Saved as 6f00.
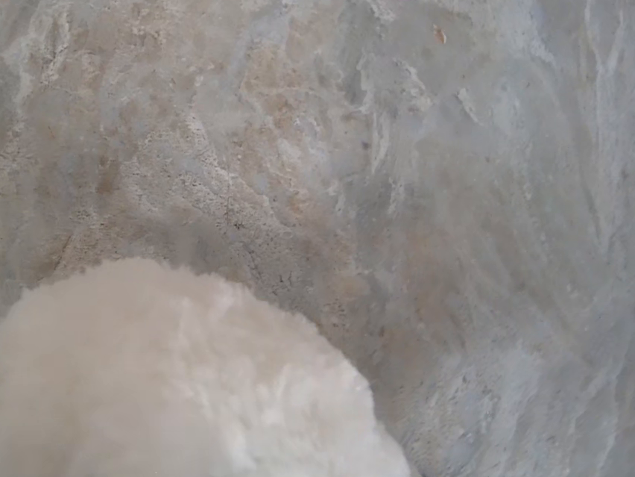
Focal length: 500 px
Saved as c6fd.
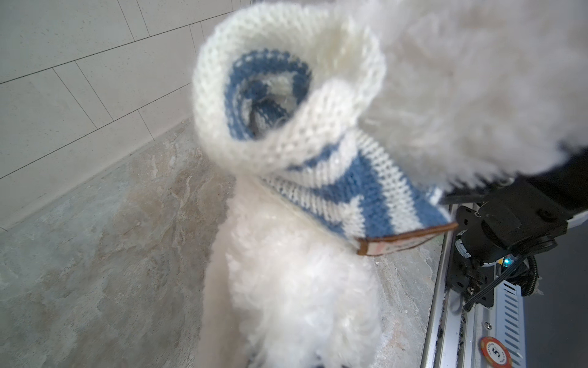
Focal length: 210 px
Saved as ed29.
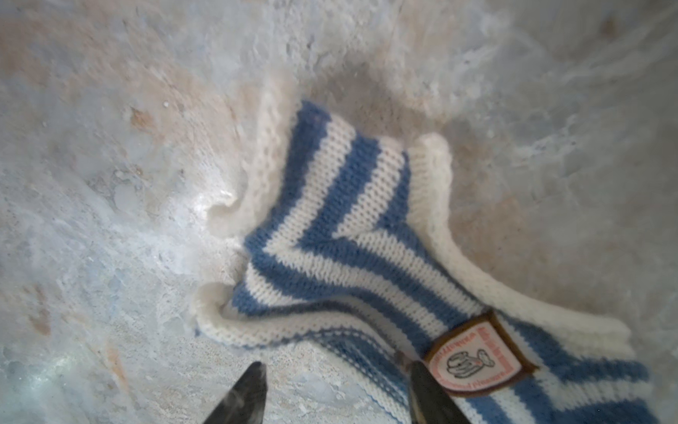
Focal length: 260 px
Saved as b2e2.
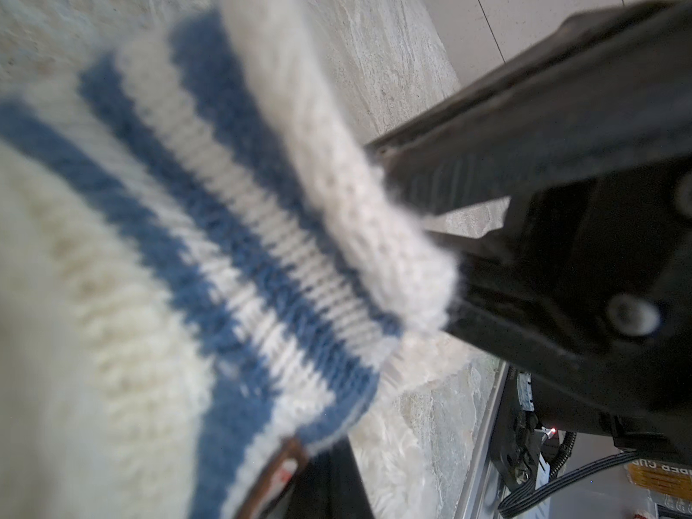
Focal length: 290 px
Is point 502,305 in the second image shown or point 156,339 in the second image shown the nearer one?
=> point 156,339 in the second image shown
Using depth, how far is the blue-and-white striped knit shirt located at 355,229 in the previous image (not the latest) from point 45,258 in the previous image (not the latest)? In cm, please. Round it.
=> 15cm
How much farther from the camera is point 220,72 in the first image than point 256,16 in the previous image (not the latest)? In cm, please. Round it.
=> 16cm
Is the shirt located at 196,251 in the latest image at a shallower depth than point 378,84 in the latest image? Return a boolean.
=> true
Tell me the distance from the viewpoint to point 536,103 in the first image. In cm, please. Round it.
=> 37cm
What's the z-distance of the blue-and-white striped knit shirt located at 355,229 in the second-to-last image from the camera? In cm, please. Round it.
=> 8cm
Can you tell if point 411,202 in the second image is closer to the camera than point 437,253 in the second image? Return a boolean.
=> true
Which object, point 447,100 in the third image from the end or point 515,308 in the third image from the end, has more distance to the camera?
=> point 515,308 in the third image from the end
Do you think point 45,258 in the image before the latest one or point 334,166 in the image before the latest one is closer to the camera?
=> point 334,166 in the image before the latest one
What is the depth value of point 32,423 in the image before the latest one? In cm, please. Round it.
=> 15cm
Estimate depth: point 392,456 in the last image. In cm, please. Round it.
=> 19cm
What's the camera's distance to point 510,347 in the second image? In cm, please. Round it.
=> 32cm
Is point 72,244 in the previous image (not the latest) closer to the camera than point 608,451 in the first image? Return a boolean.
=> true
